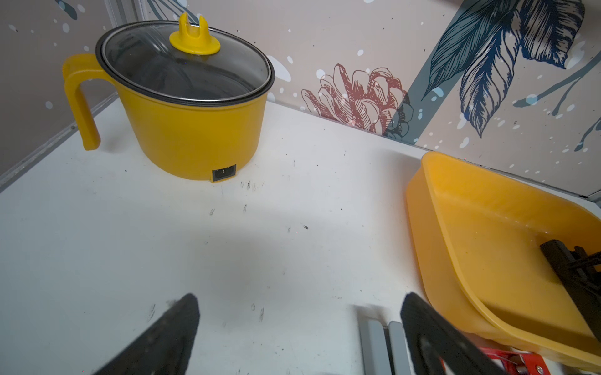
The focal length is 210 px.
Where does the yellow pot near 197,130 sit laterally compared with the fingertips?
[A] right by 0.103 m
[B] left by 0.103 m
[B] left by 0.103 m
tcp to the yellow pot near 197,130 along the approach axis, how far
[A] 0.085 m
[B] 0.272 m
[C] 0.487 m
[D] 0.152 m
[D] 0.152 m
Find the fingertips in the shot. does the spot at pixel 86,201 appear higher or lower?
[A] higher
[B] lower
[A] higher
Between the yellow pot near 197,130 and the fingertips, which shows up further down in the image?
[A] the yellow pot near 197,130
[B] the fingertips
[B] the fingertips
